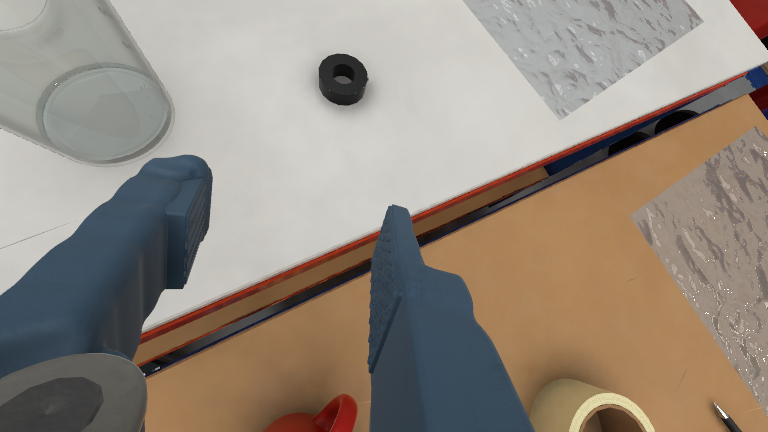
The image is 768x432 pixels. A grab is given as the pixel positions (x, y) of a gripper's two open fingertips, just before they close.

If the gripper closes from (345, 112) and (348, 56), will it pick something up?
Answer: Yes

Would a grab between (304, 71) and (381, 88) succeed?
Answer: Yes

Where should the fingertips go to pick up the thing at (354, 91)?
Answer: [[309, 77], [375, 88]]

